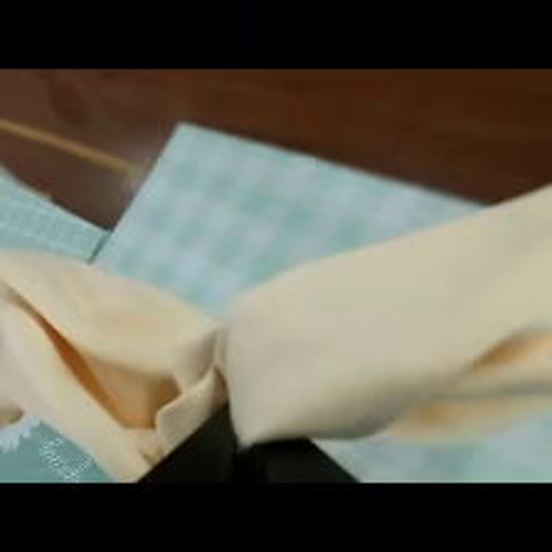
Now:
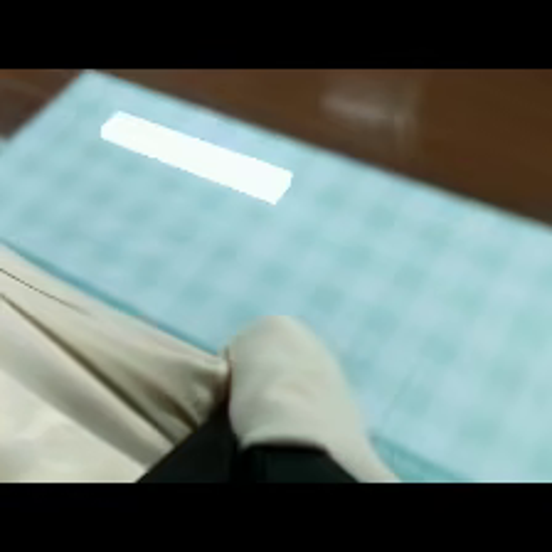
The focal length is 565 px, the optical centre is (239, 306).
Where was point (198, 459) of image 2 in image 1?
on the gripper
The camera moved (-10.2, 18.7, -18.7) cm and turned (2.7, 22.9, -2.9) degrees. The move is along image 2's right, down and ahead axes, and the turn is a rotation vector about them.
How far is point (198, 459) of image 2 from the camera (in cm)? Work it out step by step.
Same point in image 1: it moves with the camera, so can't triangulate
Estimated depth ≈ 14.3 cm
